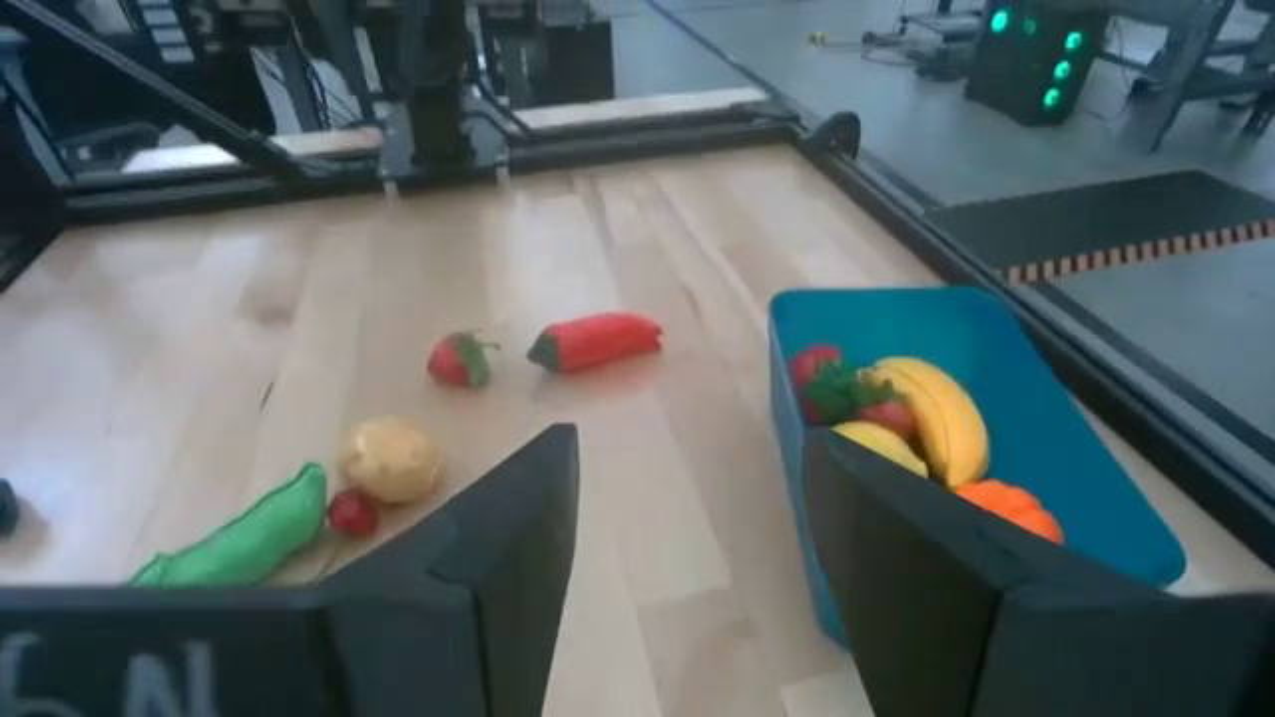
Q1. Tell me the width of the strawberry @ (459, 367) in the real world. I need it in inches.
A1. 1.3 inches

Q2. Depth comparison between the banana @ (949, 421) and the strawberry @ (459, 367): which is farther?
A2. The strawberry

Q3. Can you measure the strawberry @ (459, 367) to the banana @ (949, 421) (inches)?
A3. 11.0 inches

